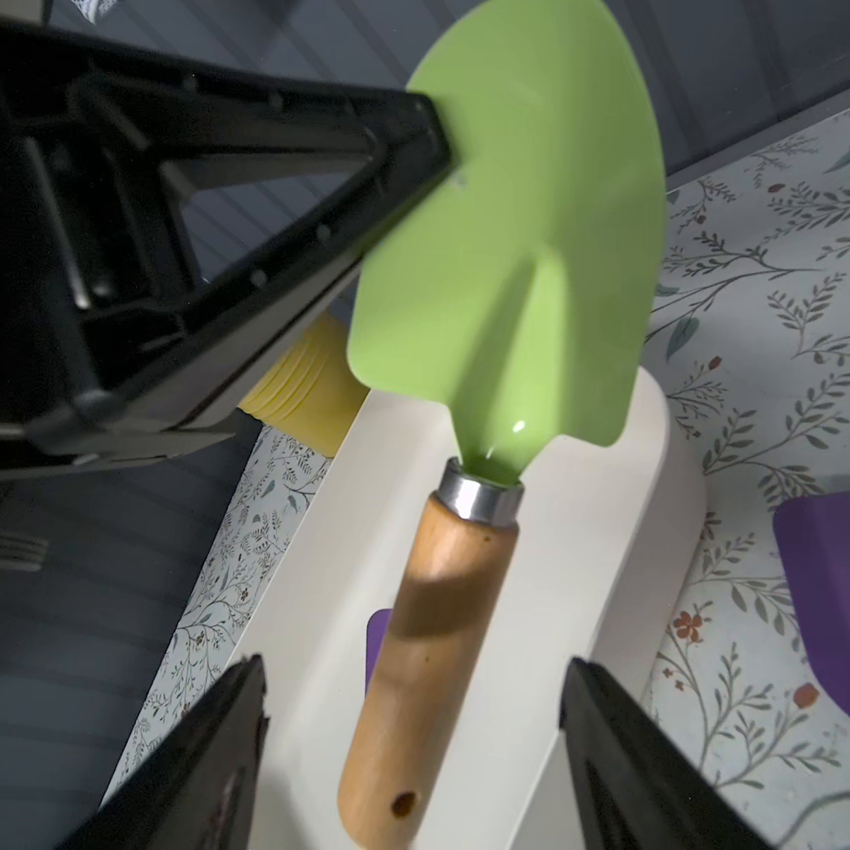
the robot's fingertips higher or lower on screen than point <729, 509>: lower
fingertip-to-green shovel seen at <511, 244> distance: 8.5cm
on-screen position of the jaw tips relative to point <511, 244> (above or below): below
